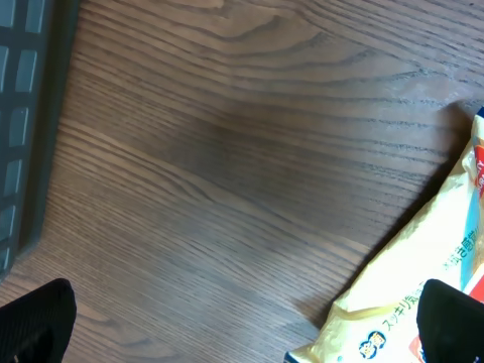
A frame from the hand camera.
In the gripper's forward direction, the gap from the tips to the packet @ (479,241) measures 84mm.
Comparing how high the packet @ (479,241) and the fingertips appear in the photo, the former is higher.
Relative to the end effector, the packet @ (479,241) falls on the right.
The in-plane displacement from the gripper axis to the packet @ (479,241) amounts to 140mm right and 42mm down.
